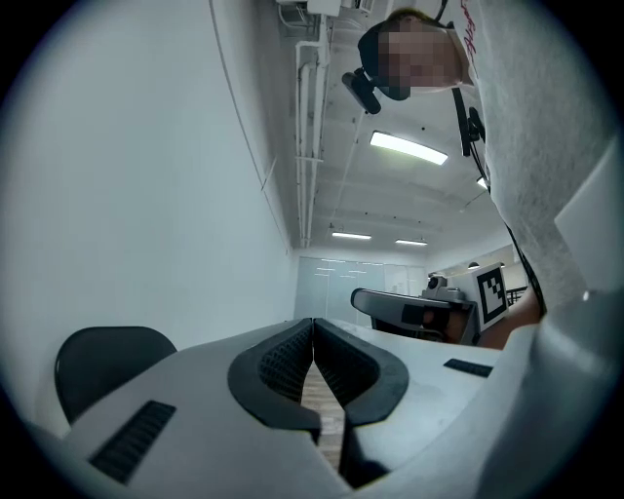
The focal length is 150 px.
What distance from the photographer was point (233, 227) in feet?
3.508

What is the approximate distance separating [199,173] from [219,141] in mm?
273

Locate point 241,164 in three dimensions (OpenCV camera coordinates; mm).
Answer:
(-553, -669, 1007)

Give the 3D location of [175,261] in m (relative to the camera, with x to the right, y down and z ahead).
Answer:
(-0.614, 0.060, 0.528)

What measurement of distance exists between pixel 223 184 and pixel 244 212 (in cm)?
39.8

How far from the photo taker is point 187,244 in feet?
1.966

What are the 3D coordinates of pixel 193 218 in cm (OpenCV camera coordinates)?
(-59.6, -15.1, 62.2)

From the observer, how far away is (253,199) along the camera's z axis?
1383 mm

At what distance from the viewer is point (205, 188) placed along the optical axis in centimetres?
67.1

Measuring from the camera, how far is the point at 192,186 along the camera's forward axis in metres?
0.575

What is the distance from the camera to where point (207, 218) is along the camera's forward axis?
2.407ft

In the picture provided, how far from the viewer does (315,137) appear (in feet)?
4.817

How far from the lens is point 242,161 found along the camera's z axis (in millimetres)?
1017

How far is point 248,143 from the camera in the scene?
3.342ft

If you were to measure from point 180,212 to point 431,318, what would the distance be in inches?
33.82
